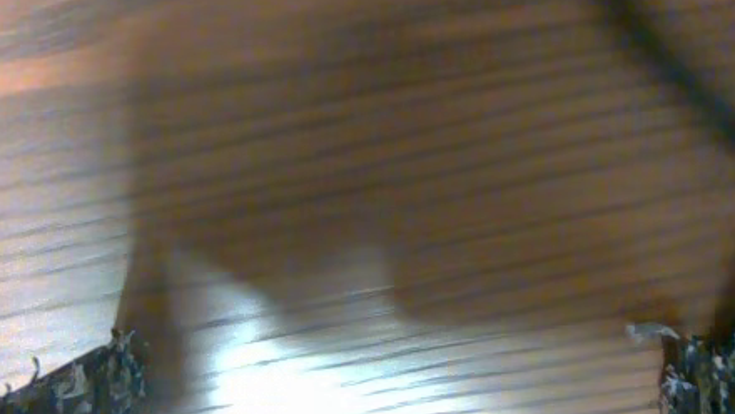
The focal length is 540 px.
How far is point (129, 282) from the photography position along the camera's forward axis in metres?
0.097

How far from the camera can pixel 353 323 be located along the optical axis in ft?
0.319

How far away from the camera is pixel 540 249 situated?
0.303 feet

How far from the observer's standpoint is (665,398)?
99 millimetres

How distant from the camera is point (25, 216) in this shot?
94mm

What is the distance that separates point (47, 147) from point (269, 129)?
0.121 feet

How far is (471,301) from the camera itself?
95mm

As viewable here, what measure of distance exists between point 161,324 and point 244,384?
19 mm

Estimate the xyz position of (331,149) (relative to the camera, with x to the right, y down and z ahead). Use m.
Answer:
(-0.006, -0.009, 0.089)

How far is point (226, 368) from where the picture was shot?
0.328ft

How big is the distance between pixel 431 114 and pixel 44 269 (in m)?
0.072

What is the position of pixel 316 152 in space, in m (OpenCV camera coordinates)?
(-0.008, -0.009, 0.090)

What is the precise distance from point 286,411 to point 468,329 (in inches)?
1.47

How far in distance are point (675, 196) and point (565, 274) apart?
0.074 ft

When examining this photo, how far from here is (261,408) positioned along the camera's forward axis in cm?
10.2

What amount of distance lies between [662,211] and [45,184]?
0.342 feet

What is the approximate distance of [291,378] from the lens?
0.100 m

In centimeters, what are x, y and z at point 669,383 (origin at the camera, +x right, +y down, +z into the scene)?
(5.4, 3.2, 9.5)
